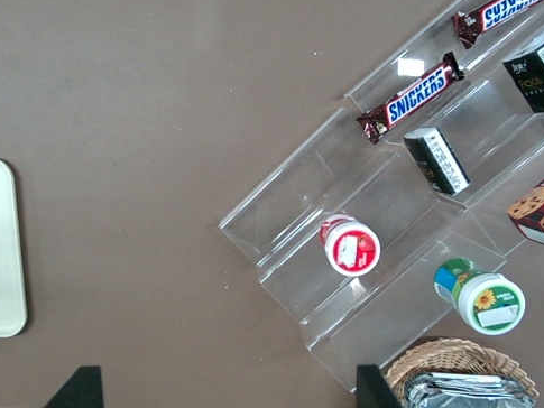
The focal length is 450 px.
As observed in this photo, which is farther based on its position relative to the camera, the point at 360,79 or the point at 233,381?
the point at 233,381

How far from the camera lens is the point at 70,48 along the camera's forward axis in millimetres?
583

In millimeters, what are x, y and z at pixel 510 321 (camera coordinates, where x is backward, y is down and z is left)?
(-379, 99, -201)

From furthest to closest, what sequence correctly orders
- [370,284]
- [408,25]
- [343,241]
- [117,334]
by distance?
[117,334]
[408,25]
[370,284]
[343,241]

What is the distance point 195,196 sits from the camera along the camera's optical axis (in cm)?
61.2

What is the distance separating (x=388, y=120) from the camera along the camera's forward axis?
517 mm

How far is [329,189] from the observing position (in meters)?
0.608

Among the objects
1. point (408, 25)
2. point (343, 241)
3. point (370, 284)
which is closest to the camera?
point (343, 241)

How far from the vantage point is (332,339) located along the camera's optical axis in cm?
54.7

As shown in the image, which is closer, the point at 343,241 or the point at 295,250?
the point at 343,241

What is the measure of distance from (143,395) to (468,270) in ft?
1.615

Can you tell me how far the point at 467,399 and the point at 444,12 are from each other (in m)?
0.501

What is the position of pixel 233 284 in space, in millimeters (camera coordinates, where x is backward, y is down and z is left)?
(-628, 114, 54)

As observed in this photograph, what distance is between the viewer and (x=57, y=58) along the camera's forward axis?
0.585 metres

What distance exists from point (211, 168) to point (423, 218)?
29.9cm

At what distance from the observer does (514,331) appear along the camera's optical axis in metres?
0.647

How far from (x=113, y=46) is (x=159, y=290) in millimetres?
336

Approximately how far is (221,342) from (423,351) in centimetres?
28.3

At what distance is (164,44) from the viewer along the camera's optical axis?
0.583 meters

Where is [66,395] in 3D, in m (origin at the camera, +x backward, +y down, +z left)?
(-0.117, 0.051, 0.055)

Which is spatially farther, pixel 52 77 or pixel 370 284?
pixel 52 77

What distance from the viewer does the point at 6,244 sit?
0.617 metres

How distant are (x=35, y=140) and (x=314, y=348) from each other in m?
0.459
